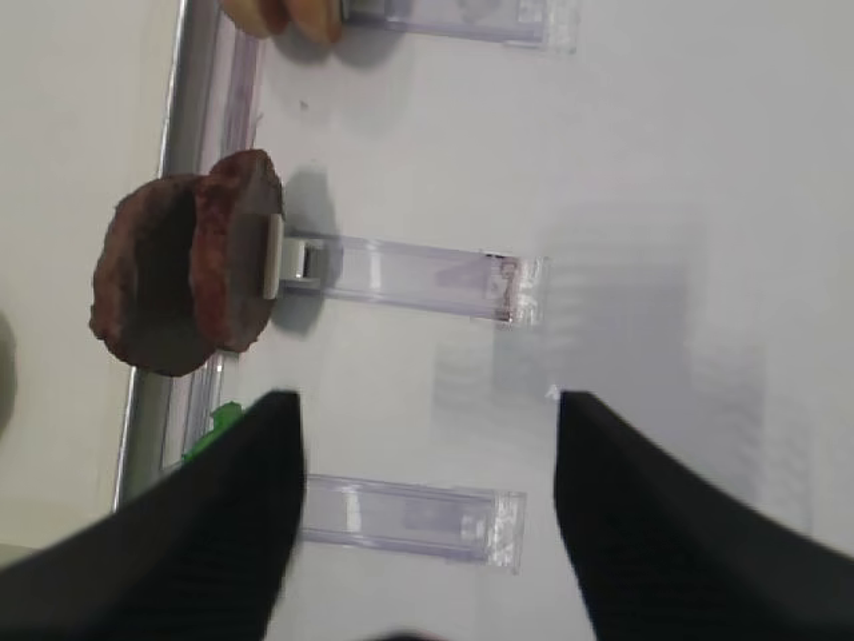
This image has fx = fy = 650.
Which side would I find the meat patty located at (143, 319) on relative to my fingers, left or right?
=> left
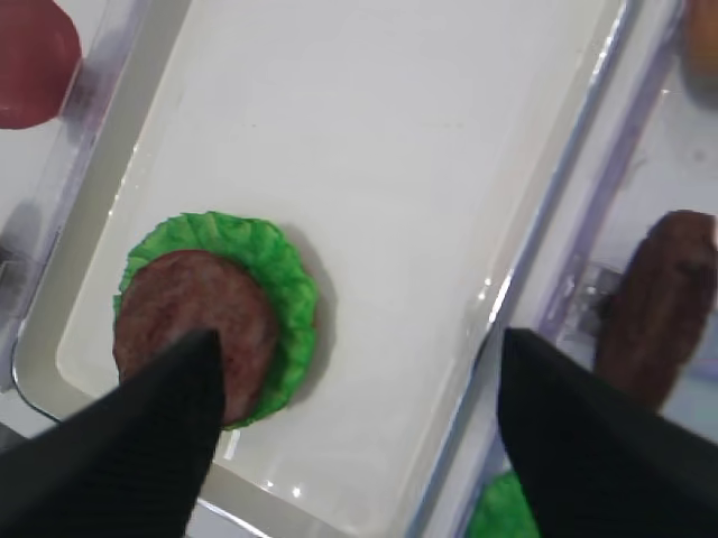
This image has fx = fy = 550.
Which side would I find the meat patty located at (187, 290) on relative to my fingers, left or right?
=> left
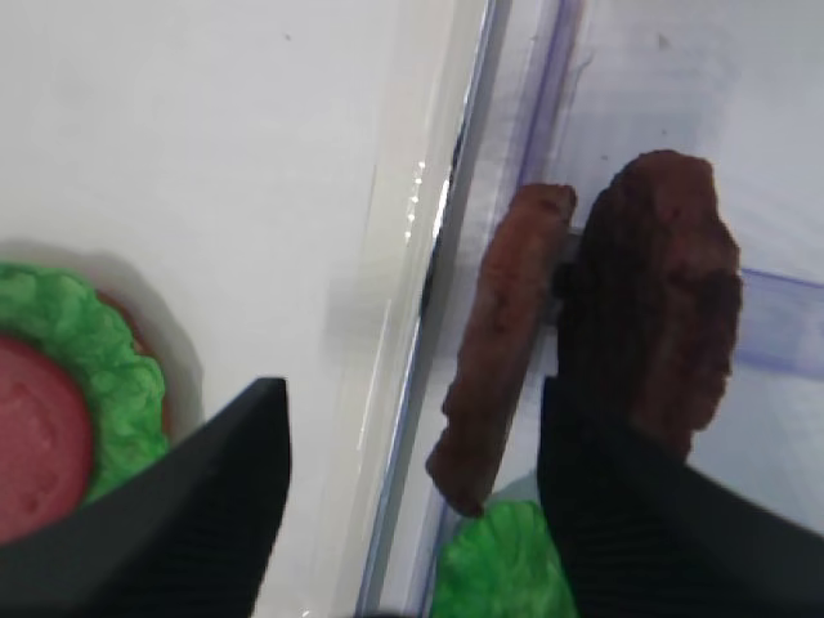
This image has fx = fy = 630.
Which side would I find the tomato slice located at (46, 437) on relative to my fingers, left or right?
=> left
